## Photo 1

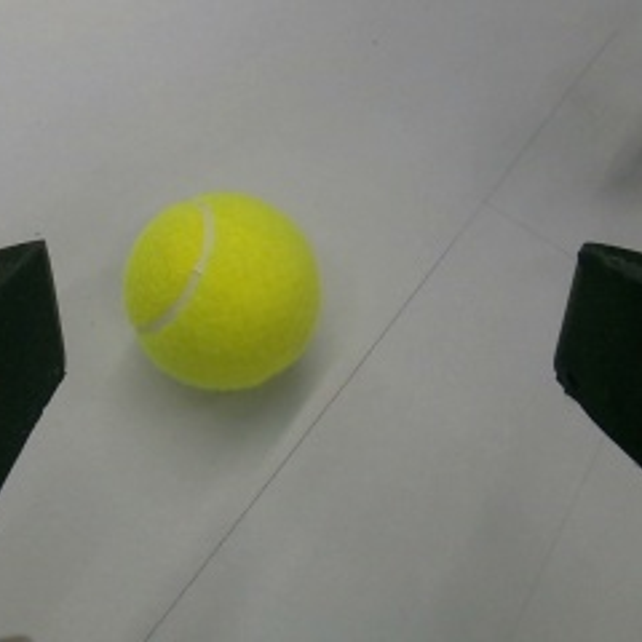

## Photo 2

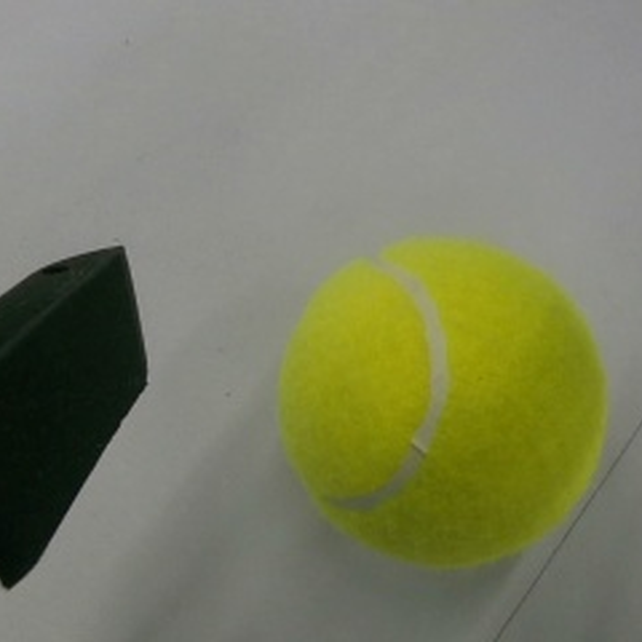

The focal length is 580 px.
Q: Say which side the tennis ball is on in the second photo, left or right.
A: right
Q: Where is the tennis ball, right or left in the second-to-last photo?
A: left
